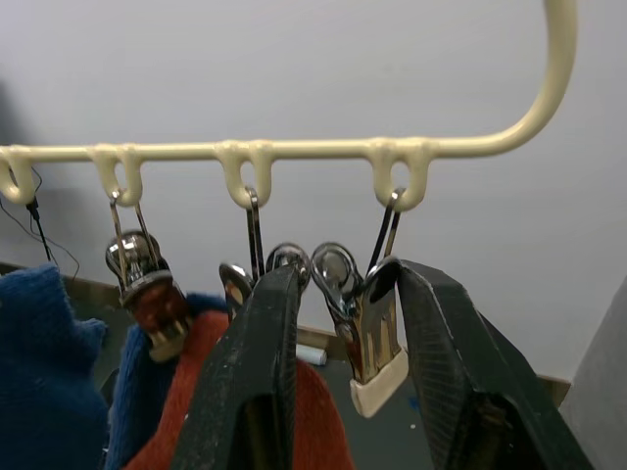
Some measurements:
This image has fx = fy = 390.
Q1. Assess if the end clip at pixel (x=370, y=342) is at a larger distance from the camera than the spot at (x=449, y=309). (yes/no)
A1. Yes

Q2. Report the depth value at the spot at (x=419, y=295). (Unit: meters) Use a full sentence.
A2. The camera sees the spot at (x=419, y=295) at a depth of 0.084 m.

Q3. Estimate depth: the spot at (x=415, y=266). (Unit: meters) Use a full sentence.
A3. From the lens, the spot at (x=415, y=266) is about 0.096 m away.

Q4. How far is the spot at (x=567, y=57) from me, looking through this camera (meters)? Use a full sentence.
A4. In this image, the depth of the spot at (x=567, y=57) is roughly 0.087 m.

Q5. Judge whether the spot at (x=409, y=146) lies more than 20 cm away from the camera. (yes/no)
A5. No

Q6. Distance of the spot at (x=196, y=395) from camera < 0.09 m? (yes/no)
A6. Yes

